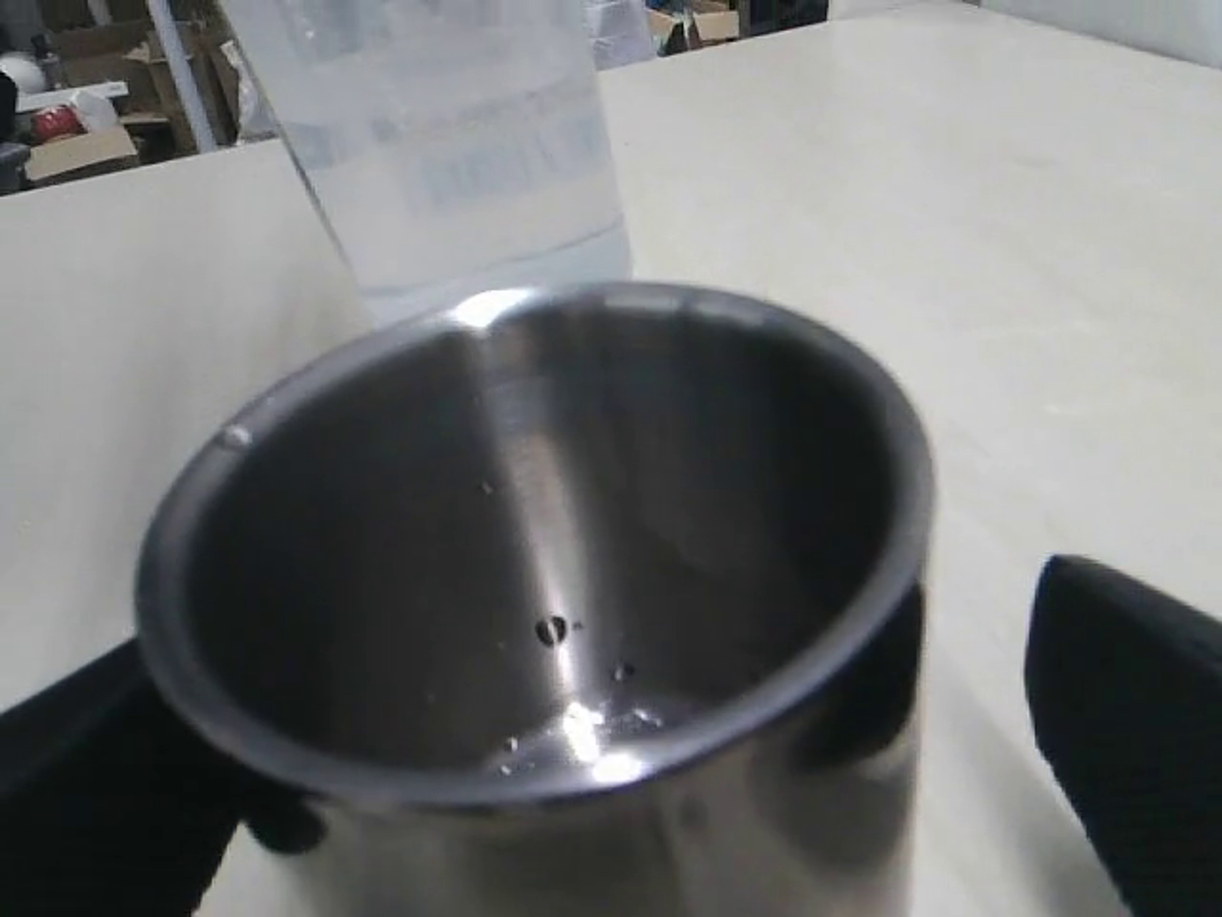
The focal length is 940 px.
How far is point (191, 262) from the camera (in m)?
0.371
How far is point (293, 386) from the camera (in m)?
0.105
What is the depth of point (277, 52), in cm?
17.9
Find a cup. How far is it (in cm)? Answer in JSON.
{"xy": [543, 575], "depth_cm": 13.3}
